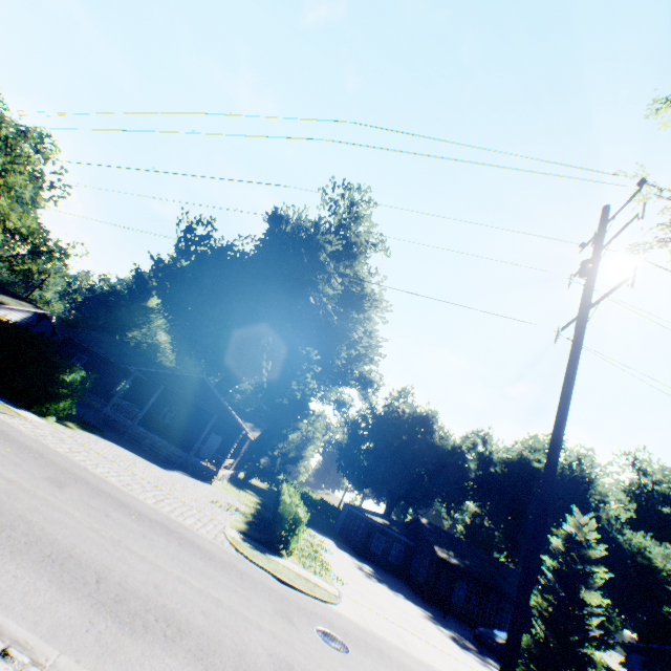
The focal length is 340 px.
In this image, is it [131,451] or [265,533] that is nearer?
[265,533]

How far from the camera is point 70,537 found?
306 inches

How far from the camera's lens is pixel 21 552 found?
6352 mm

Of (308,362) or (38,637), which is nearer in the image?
(38,637)

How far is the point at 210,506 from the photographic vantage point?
18.3m

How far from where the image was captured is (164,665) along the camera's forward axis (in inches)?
218

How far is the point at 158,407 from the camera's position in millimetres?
31234

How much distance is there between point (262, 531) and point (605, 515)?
3708 cm

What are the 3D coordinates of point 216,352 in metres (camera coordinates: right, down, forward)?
(-11.32, 1.65, 31.92)

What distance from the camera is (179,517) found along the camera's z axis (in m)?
13.5

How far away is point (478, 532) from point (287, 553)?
6388 cm

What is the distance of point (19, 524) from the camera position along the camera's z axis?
282 inches

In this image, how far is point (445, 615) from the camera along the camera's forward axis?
2398 cm

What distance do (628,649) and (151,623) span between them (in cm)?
5641

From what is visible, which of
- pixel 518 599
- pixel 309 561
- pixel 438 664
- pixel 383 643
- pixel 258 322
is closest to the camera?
pixel 518 599

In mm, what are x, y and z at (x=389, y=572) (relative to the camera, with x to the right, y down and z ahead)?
(5080, 22340, 31562)

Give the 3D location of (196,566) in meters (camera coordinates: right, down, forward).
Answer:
(-4.11, 6.84, 9.93)

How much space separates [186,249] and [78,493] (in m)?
25.8

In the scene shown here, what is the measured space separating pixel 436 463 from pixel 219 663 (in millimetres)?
52895

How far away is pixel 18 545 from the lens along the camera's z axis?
6.48 meters

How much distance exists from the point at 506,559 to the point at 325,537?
29.7 meters

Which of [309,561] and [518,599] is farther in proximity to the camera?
[309,561]

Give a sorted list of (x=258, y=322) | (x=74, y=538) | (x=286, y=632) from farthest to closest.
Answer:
(x=258, y=322) → (x=286, y=632) → (x=74, y=538)
